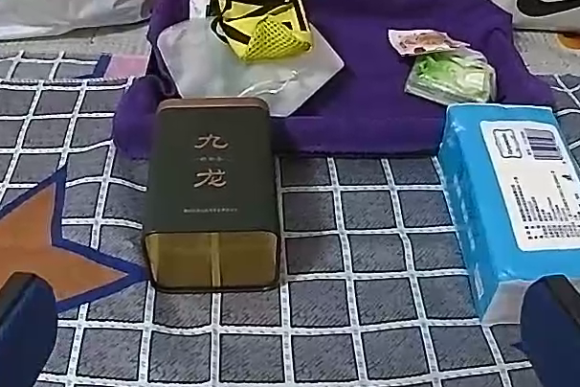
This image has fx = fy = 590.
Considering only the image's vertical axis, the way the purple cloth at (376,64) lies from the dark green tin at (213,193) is up.
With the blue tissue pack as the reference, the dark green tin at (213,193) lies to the left in the picture.
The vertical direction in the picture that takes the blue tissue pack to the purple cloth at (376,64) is up.
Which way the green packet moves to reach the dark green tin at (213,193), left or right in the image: left.
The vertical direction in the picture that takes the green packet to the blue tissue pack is down.
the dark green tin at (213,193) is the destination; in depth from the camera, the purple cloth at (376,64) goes closer
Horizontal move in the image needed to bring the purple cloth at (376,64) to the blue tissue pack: right.
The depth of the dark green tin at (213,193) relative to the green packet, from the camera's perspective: closer.
